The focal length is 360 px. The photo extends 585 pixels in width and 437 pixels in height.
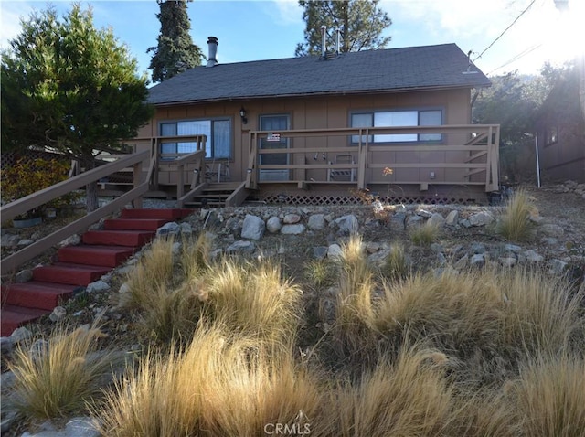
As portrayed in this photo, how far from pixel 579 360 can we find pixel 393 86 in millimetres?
7562

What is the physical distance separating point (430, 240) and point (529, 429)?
2.93 m

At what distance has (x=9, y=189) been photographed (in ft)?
20.7

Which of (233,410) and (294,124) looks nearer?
(233,410)

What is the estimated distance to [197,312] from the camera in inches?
129

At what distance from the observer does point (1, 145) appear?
5258 mm

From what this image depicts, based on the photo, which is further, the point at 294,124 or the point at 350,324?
the point at 294,124

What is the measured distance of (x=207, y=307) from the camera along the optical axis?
3.23 metres

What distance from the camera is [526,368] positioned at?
232cm

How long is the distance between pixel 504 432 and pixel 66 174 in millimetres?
8615

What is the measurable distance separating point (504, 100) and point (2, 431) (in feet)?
57.4

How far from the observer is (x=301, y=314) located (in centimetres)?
327

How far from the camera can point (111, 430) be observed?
6.23ft

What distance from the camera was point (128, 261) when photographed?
16.3 ft

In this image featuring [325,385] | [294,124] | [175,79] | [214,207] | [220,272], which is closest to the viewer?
[325,385]

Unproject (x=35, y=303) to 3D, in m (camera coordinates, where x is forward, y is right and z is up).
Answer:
(4.23, -2.99, -0.98)

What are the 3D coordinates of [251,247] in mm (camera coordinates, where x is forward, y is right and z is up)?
(4930, -551, -390)

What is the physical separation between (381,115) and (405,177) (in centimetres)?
172

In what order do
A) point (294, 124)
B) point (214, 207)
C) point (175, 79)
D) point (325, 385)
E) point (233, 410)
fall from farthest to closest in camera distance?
point (175, 79), point (294, 124), point (214, 207), point (325, 385), point (233, 410)

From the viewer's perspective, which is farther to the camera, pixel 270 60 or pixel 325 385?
pixel 270 60

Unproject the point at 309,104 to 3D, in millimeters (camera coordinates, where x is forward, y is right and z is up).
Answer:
(9695, 450, 3031)

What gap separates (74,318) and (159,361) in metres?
1.96

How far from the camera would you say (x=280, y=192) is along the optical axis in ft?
26.2
